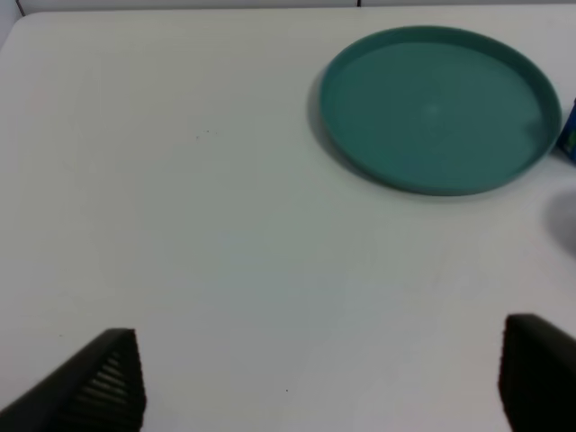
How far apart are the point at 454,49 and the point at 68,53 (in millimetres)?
381

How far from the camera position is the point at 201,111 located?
1.607 ft

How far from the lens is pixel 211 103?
496mm

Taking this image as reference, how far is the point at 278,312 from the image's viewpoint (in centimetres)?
35.6

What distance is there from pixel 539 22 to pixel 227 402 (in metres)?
0.499

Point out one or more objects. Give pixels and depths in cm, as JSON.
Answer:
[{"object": "teal plate", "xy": [441, 108], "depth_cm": 48.1}]

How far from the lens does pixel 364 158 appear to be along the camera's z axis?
44.2 cm

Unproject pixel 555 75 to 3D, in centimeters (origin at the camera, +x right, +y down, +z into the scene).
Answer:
(25.0, -12.8, 51.4)

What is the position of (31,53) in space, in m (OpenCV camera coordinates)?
(-0.256, -0.159, 0.553)

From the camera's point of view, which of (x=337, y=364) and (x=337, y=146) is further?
(x=337, y=146)

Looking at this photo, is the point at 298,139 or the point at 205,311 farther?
the point at 298,139

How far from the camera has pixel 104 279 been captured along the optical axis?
0.375m

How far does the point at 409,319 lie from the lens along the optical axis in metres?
0.352

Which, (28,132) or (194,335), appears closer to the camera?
(194,335)

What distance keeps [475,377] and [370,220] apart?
0.131 metres

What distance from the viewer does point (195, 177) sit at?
43.6cm

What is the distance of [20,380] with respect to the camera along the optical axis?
32.9 cm

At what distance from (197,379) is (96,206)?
16.6 centimetres
